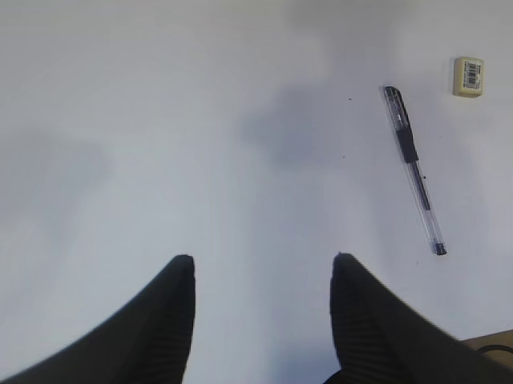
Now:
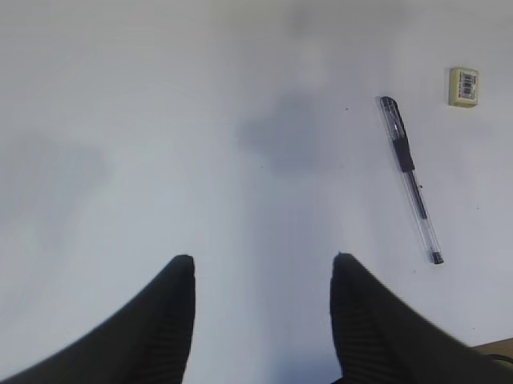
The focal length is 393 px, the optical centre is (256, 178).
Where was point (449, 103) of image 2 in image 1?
[453, 93]
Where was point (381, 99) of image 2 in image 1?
[385, 89]
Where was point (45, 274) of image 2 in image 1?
[47, 269]
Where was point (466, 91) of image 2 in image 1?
[470, 81]
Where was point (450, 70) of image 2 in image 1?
[455, 59]
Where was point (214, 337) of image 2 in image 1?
[218, 329]
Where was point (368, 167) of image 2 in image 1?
[371, 159]
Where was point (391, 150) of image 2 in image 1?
[395, 141]
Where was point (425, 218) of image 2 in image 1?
[428, 209]
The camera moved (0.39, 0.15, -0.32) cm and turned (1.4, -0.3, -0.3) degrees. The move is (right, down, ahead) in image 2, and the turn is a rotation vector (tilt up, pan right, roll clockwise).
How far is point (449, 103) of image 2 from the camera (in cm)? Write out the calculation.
Same point in image 1: (453, 93)
Lens distortion: small
Corrected for the turn = (453, 93) rotated by (-1.4, 0.3, 0.3) degrees = (455, 104)
Disparity in x = 455 − 449 = 6 px, too small to triangulate
Estimated depth ≈ 36.1 cm
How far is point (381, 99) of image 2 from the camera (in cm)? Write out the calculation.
Same point in image 1: (385, 89)
Lens distortion: small
Corrected for the turn = (385, 89) rotated by (-1.4, 0.3, 0.3) degrees = (387, 100)
Disparity in x = 387 − 381 = 6 px, too small to triangulate
Estimated depth ≈ 35.1 cm
